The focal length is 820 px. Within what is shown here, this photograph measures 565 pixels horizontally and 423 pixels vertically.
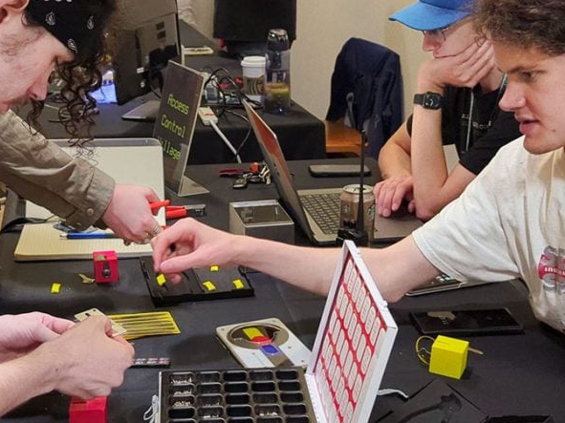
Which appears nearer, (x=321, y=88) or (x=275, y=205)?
(x=275, y=205)

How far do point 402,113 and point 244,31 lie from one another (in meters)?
0.80

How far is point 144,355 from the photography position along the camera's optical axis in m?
1.33

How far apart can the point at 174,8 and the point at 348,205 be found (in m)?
1.40

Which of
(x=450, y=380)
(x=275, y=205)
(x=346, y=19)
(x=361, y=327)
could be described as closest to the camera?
(x=361, y=327)

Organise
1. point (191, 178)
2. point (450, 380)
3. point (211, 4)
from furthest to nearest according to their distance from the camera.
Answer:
point (211, 4), point (191, 178), point (450, 380)

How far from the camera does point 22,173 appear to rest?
175cm

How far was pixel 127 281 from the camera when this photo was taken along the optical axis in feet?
5.31

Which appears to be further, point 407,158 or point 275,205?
point 407,158

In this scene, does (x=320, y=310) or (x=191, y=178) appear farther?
(x=191, y=178)

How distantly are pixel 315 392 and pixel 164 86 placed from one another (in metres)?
1.35

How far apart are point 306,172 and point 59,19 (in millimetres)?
1306

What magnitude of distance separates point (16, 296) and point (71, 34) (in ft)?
2.04

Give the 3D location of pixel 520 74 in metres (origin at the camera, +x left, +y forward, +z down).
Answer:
(-0.37, 1.30, -0.21)

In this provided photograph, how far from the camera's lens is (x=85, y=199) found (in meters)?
1.74

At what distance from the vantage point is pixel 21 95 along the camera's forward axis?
111 centimetres

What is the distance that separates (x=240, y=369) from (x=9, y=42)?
54cm

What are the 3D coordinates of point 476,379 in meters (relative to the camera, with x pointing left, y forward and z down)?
(-0.30, 1.29, 0.26)

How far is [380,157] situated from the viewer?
2364 millimetres

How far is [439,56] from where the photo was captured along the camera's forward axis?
210 cm

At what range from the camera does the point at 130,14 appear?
2581mm

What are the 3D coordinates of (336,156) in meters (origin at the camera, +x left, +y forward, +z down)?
(-0.22, 3.43, -0.23)

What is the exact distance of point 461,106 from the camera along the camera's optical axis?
2.23 m
